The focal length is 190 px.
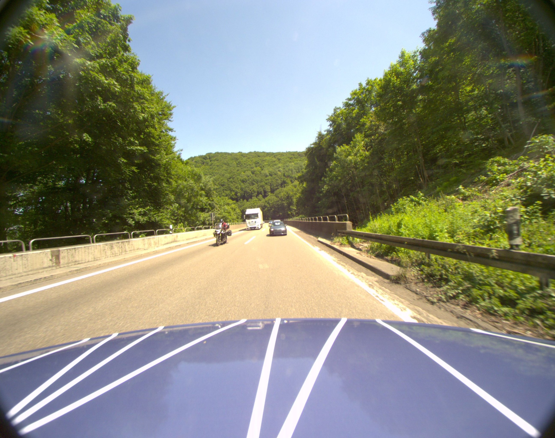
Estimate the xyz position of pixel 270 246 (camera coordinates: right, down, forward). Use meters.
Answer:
(-0.50, 1.57, 12.28)

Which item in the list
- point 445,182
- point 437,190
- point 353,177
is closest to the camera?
point 437,190

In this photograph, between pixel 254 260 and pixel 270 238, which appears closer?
pixel 254 260

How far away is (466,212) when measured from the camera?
8.04 metres

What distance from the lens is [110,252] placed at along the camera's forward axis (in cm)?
902

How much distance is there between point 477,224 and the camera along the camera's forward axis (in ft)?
21.6

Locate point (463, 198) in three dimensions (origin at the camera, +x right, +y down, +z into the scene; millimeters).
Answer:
(9812, -1204, 10328)

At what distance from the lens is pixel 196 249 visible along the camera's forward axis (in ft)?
42.5

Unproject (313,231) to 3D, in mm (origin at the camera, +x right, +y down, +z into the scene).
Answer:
(3322, 973, 18408)

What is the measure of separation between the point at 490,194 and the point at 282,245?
10.7 m

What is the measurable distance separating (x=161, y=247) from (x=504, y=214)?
16726mm

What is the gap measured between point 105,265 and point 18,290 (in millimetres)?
2645

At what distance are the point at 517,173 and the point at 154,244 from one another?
20060 mm

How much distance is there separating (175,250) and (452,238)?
13947mm

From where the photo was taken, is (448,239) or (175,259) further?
(175,259)

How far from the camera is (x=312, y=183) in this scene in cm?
6417

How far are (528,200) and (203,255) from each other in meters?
12.6

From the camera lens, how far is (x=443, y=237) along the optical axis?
5.77 meters

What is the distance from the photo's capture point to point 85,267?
7637mm

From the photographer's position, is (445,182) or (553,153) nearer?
(553,153)

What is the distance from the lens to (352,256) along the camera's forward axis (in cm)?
699

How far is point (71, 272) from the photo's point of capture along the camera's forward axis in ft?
22.9

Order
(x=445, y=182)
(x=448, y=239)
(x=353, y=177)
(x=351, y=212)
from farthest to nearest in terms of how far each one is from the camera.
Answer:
(x=351, y=212) > (x=353, y=177) > (x=445, y=182) > (x=448, y=239)
